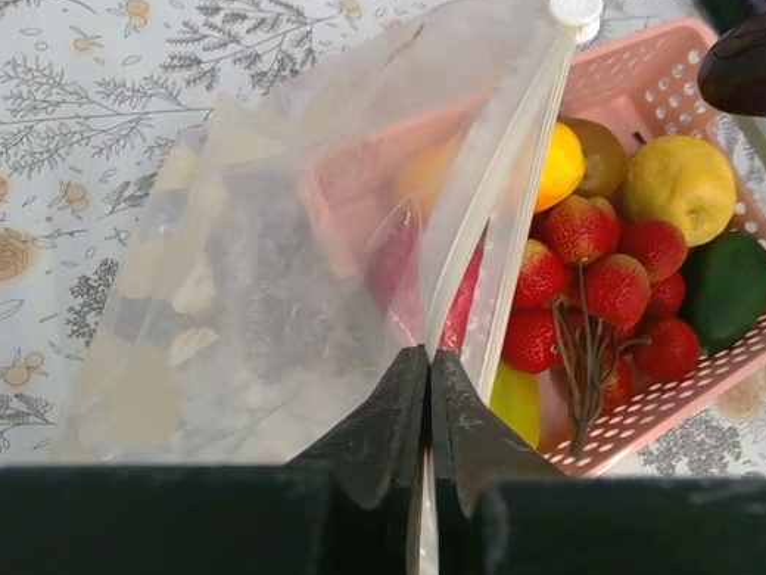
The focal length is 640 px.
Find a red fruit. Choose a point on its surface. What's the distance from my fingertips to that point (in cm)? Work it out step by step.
Where the fingertips would meet: at (428, 362), depth ≈ 14.9 cm
Red fruit: at (653, 242), depth ≈ 36.9 cm
Forward = object depth − fingertip depth = 36.9 − 14.9 = 22.0 cm
Right of the fingertips ≈ 12.8 cm
Down from the fingertips ≈ -4.2 cm
Straight-line distance = √(forward² + right² + down²) = √(22.0² + 12.8² + (-4.2)²) = 25.8 cm
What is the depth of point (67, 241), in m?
0.354
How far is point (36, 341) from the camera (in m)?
0.337
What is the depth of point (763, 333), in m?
0.391
